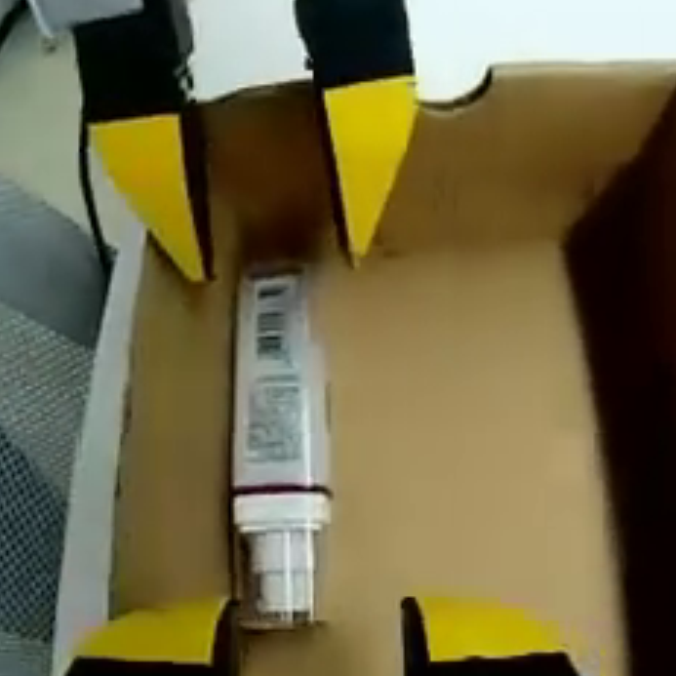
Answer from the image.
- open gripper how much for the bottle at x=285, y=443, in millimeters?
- around 29 mm
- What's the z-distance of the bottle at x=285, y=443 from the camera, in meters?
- around 0.179 m
